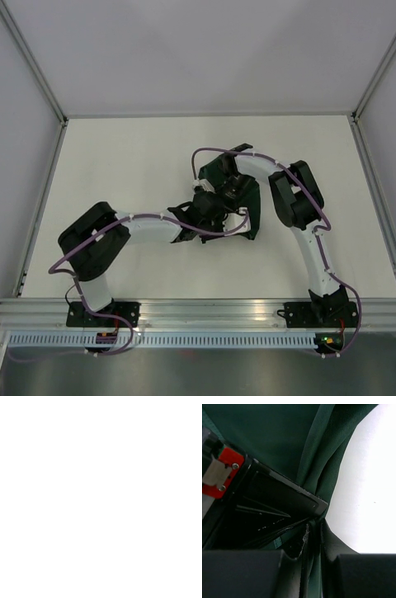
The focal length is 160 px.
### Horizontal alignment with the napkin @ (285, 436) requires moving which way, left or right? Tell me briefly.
From what I can see, left.

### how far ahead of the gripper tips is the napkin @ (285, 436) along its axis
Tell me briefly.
Something like 4.8 centimetres.

